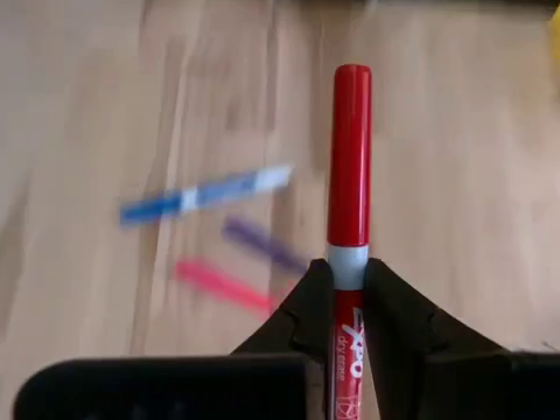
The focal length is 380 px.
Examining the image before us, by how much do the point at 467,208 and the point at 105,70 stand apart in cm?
34.8

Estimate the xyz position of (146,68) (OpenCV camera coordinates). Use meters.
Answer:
(-0.121, -0.130, 0.356)

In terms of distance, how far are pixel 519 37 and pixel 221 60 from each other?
0.324 meters

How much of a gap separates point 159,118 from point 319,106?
0.469ft

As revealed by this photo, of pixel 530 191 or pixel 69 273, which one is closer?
pixel 69 273

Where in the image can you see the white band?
(350, 259)

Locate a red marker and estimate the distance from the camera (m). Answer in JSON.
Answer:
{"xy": [350, 163], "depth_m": 0.093}

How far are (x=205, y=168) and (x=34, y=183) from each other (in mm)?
133

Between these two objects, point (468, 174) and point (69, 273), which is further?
point (468, 174)

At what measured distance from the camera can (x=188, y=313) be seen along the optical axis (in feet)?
0.949

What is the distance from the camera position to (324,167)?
0.332 m

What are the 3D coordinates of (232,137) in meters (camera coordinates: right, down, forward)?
(-0.041, -0.064, 0.338)

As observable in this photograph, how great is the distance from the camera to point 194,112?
34.4 centimetres

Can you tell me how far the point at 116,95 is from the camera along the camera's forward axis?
1.135ft

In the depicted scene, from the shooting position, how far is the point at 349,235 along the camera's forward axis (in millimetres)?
95

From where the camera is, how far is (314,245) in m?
0.309

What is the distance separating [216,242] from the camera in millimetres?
307

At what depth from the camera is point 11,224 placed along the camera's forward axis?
30.5 centimetres

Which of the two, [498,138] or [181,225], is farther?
[498,138]
